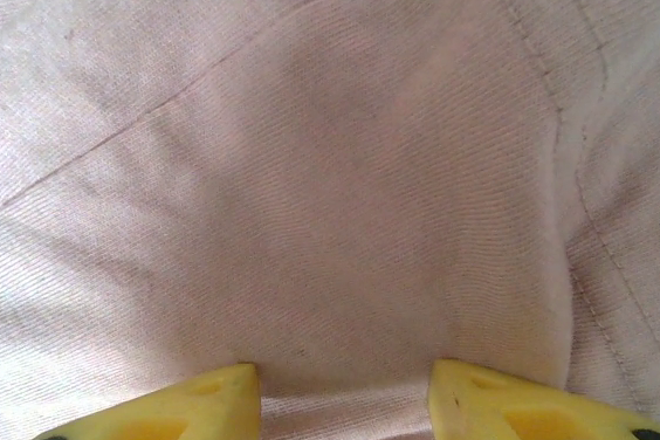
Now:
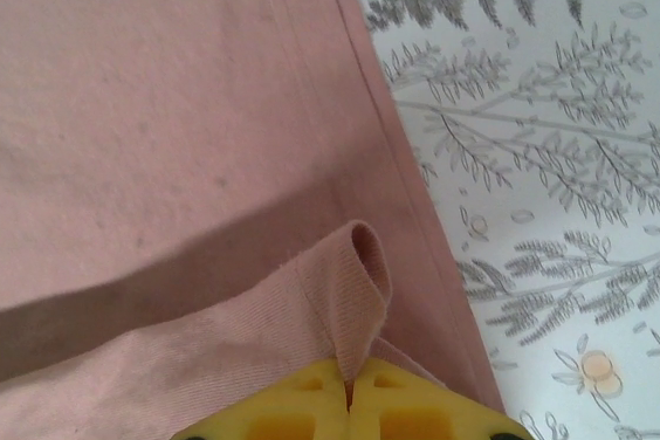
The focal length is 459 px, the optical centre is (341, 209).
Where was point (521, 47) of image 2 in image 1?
out of view
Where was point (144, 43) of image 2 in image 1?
out of view
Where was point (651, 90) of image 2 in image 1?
out of view
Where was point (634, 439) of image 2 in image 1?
out of view
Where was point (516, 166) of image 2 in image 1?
out of view
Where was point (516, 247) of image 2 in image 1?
out of view
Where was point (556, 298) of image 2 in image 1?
out of view
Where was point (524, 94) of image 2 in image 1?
out of view
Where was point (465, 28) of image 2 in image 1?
out of view
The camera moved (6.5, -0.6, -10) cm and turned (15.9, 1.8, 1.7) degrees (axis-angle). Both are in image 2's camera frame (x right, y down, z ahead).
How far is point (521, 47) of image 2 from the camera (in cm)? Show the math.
In image 1: out of view, so can't triangulate
Estimated depth ≈ 17.7 cm
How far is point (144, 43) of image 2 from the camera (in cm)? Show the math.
In image 1: out of view, so can't triangulate
Estimated depth ≈ 19.2 cm
